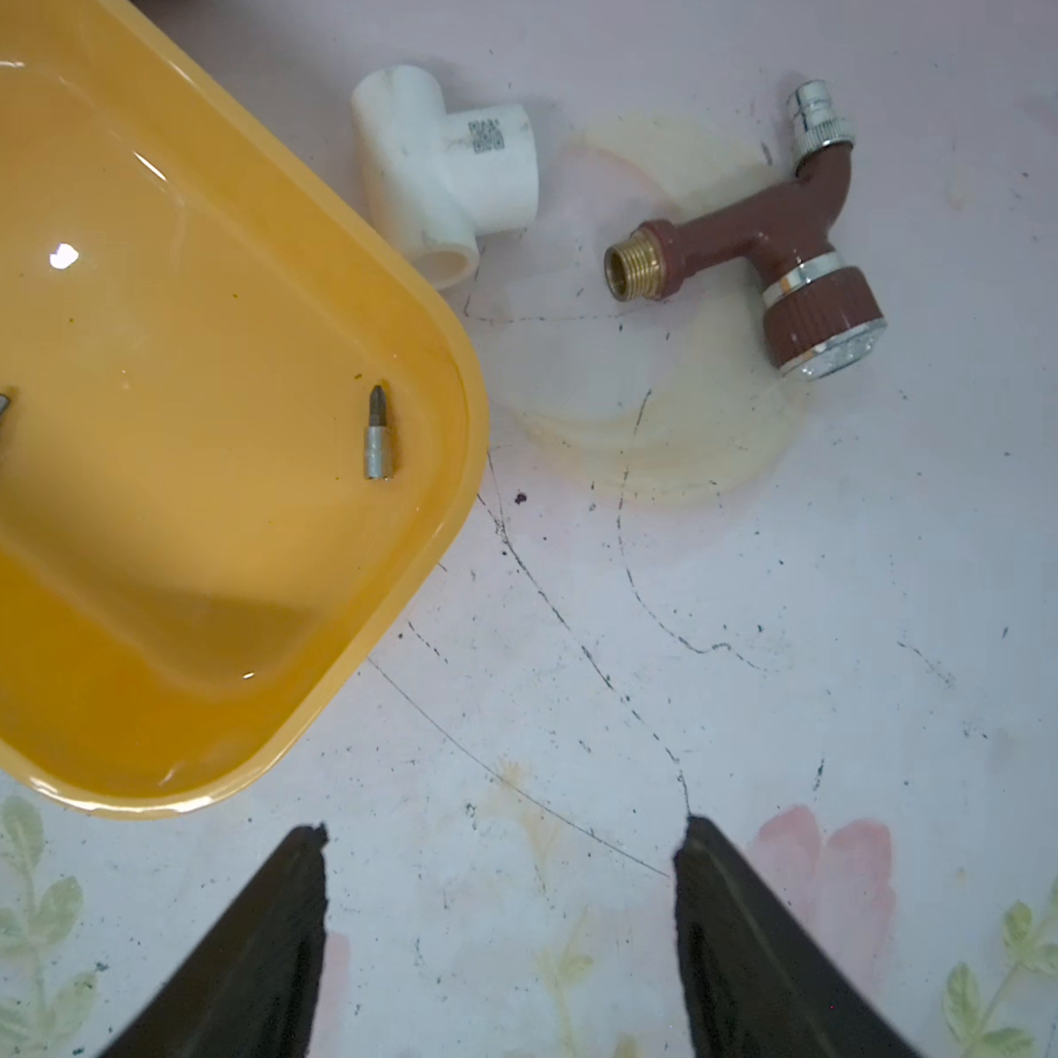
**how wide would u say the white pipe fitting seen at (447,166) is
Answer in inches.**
around 2.3 inches

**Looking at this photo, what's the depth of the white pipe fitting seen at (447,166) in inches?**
around 7.8 inches

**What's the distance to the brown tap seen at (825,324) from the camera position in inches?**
around 8.5 inches

